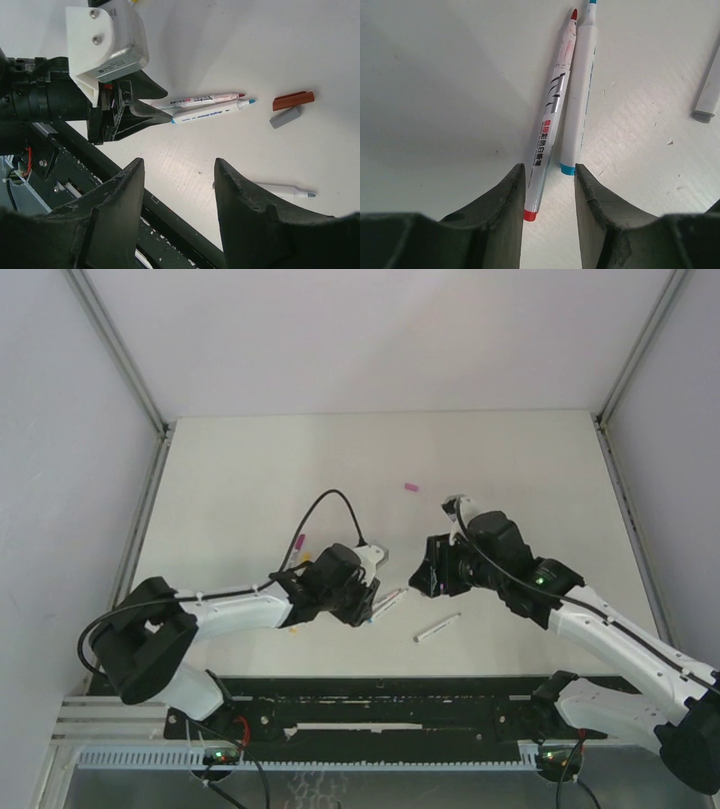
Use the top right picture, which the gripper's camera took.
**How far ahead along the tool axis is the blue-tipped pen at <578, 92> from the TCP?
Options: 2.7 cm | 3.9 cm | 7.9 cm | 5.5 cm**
3.9 cm

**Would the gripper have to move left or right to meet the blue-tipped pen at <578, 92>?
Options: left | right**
right

